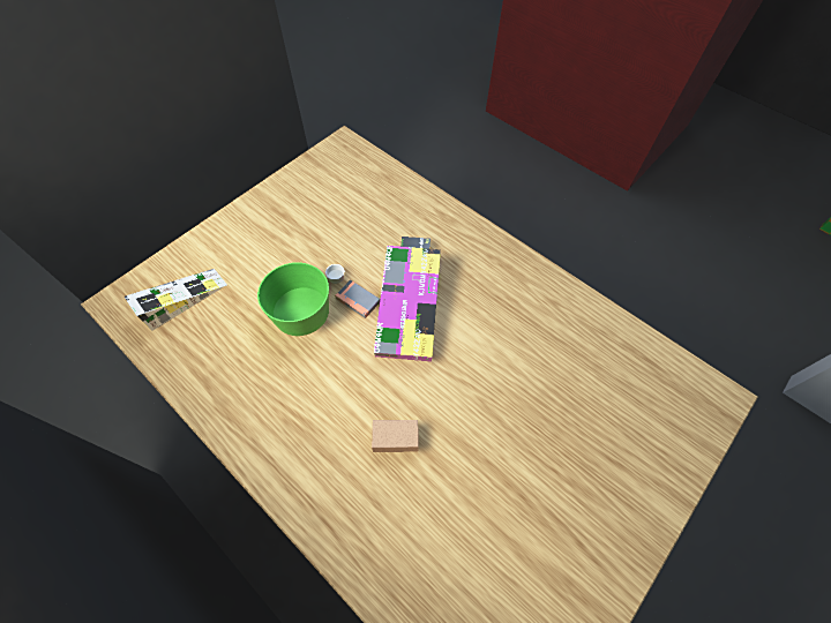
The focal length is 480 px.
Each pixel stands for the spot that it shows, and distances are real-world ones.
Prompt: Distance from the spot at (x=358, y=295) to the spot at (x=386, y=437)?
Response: 24.7 centimeters.

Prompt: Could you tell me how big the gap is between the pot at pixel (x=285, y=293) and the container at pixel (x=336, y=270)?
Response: 2.2 centimeters.

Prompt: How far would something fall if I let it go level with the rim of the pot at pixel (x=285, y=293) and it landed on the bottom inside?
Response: 6.0 centimeters.

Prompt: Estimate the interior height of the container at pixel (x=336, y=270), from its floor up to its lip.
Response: 1.2 centimeters.

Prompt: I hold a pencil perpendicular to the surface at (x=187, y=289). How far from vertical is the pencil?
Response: 20°.

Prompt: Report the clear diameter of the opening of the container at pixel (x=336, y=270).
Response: 2.9 centimeters.

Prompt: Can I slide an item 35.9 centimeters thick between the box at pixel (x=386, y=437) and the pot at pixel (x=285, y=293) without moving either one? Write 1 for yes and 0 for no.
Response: 0

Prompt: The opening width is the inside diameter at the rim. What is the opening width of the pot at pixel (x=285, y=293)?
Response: 10.5 centimeters.

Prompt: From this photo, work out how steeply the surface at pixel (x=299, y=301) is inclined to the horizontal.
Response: 0°.

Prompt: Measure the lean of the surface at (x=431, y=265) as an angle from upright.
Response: 81°.

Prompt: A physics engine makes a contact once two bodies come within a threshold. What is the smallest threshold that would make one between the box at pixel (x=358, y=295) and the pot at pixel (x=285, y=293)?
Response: 1.3 centimeters.

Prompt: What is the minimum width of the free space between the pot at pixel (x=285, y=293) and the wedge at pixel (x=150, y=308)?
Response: 9.5 centimeters.

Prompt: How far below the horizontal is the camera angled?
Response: 60°.

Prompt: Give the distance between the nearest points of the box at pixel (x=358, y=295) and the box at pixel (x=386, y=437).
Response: 18.0 centimeters.

